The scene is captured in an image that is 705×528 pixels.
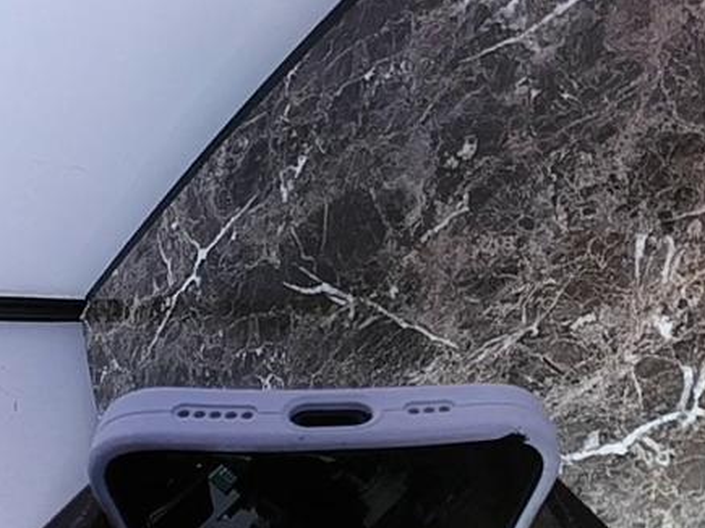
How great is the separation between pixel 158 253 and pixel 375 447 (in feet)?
1.91

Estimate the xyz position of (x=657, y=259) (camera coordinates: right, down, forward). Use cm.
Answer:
(16.1, 0.0, 26.4)

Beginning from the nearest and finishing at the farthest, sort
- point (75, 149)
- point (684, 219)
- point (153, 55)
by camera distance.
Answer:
point (684, 219) → point (153, 55) → point (75, 149)

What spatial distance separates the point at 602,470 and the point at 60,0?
0.49m

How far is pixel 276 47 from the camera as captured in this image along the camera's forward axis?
47.4 cm

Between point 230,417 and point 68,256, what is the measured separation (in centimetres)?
71.2

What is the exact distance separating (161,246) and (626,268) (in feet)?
1.62

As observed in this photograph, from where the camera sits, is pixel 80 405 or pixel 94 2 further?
pixel 80 405

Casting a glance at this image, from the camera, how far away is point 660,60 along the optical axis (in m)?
0.26

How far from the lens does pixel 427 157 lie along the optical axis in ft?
1.21

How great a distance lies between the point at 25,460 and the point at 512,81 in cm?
76.6

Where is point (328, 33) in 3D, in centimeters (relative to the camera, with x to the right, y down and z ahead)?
(-1.9, -19.4, 43.9)

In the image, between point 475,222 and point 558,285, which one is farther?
point 475,222

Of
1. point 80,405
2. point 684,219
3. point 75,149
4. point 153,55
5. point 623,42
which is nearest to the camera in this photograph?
point 684,219

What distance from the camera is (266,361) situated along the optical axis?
472 mm

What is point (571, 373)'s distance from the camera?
0.967 feet

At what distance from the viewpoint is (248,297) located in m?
0.49

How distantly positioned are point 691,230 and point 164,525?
0.27 meters

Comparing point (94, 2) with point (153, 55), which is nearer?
point (94, 2)

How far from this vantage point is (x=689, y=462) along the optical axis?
0.24 metres

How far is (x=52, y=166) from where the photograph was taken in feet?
1.69

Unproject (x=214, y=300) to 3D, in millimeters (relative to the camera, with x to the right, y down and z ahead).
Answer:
(-134, 36, 528)

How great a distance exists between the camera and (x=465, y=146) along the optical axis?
1.141 ft
